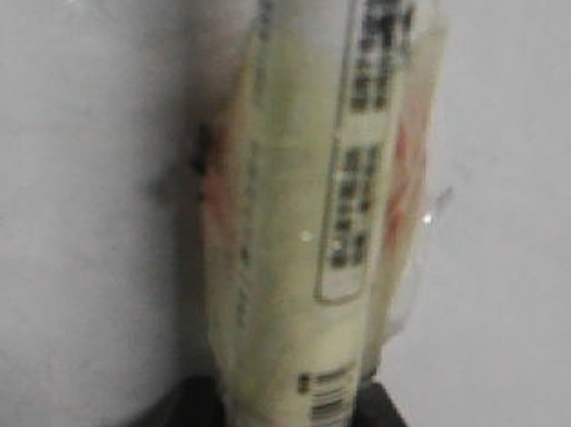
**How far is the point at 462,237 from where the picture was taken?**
Approximately 121 millimeters.

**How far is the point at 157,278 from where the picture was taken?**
Approximately 111 millimeters.

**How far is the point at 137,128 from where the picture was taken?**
Approximately 104 millimeters.

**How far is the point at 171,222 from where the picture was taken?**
Approximately 109 millimeters.

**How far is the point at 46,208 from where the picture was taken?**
Approximately 104 millimeters.

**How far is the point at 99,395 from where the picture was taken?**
Approximately 114 millimeters.

